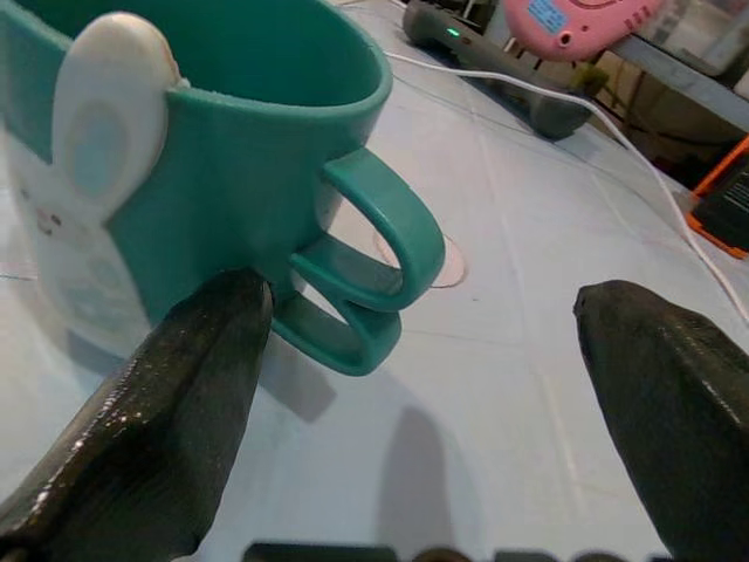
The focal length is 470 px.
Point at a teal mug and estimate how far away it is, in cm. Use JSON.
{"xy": [157, 182], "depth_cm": 7.6}
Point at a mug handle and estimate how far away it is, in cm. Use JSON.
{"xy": [368, 292], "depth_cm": 9.7}
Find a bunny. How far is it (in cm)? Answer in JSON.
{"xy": [118, 69], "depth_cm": 6.4}
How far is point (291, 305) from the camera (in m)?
0.118
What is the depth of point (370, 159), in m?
0.095
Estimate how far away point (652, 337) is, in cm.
7.5
